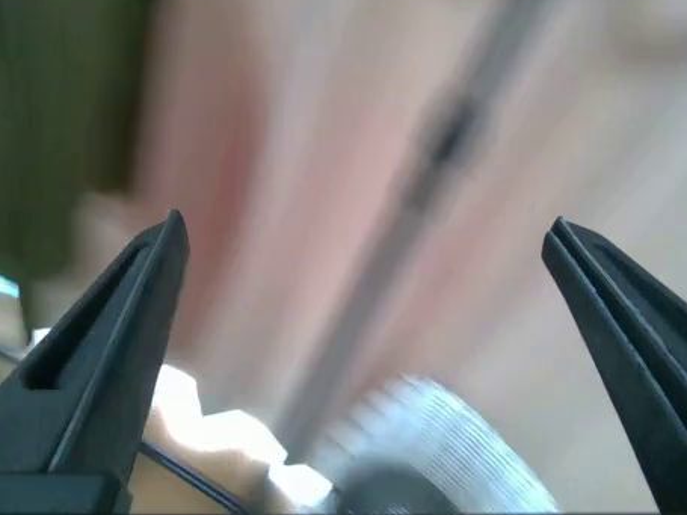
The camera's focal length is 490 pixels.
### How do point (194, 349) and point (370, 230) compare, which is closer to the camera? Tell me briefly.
Between point (194, 349) and point (370, 230), the one closer to the camera is point (370, 230).

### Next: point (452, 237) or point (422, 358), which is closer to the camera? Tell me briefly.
Between point (452, 237) and point (422, 358), the one closer to the camera is point (452, 237).

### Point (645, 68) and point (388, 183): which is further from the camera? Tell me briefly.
Depth comparison of point (645, 68) and point (388, 183): the farther is point (388, 183).

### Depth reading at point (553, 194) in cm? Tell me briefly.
The estimated depth of point (553, 194) from the camera is 52.4 centimeters.

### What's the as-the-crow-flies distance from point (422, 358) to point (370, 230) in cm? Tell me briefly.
From point (422, 358) to point (370, 230) it is 20.3 centimeters.

